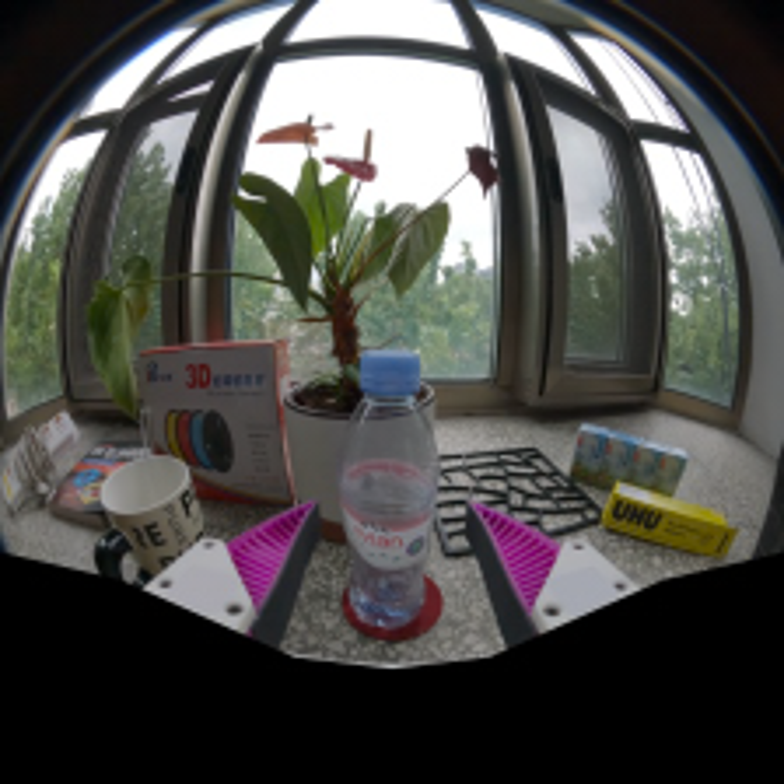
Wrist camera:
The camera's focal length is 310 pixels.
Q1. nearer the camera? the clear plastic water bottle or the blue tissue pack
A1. the clear plastic water bottle

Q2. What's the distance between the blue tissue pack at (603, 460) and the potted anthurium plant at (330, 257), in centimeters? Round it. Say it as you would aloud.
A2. forty-six centimetres

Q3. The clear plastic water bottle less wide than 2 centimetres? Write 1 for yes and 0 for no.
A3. 0

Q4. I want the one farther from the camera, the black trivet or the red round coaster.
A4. the black trivet

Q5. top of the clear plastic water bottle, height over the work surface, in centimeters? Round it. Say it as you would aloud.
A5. twenty-two centimetres

